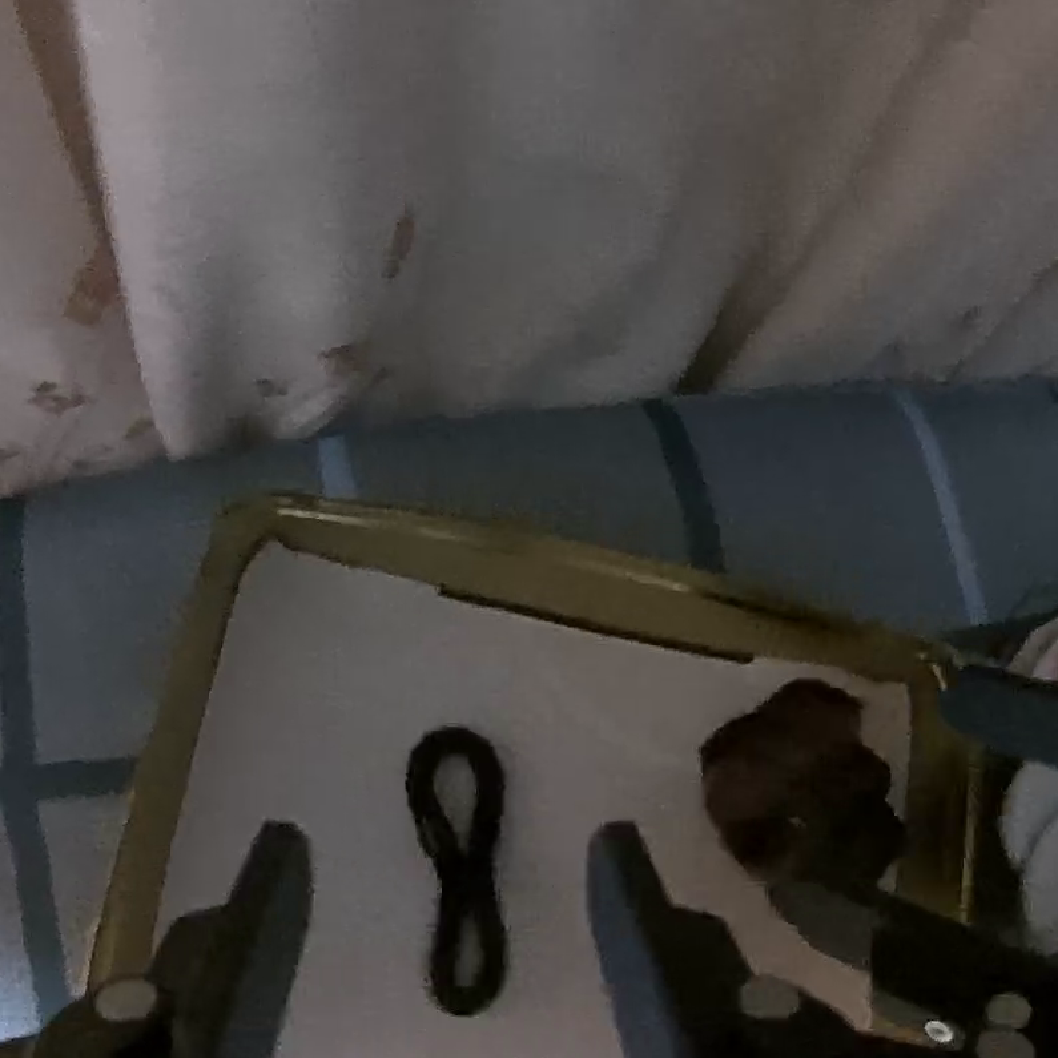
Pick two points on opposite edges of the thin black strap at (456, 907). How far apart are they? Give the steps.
True size ≈ 7.3 cm
Edge pixels: (454, 727), (458, 1014)
Size in the image = sqrt((458 - 454)^2 + (1014 - 727)^2) = 287 px
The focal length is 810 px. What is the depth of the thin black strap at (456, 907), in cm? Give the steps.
Depth = focal length * true size / size in the image = 810 * 7.3 / 287 = 20.6 cm
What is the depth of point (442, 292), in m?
0.209
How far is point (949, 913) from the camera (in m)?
0.165
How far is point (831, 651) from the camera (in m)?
0.206
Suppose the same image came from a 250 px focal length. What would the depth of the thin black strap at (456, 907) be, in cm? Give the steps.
Depth = focal length * true size / size in the image = 250 * 7.3 / 287 = 6.4 cm
